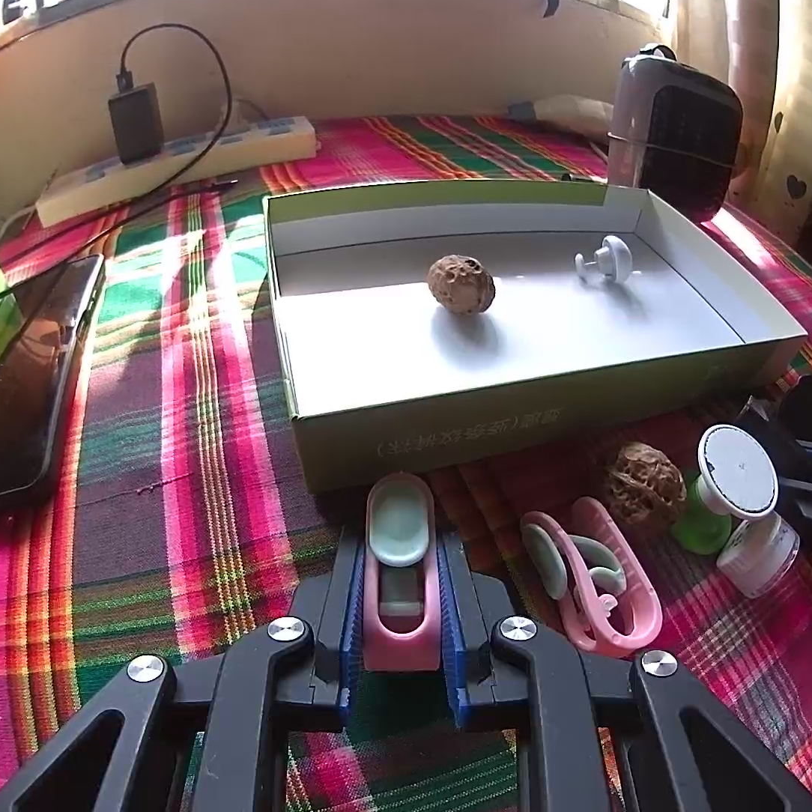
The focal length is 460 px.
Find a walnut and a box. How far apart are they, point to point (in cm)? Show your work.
Walnut: at (459, 283), depth: about 17.9 cm
Box: at (392, 381), depth: about 17.0 cm
Offset in the image plane: about 4.9 cm
Depth offset = 17.9 - 17.0 = 0.9 cm
Distance = sqrt(offset in the image plane^2 + depth offset^2) = sqrt(4.9^2 + 0.9^2) = 5.0 cm
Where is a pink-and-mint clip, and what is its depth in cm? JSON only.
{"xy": [592, 574], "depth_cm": 11.1}
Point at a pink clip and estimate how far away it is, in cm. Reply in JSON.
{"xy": [588, 628], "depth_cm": 10.4}
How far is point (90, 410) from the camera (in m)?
0.16
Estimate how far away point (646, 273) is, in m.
0.24
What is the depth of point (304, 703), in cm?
6.5
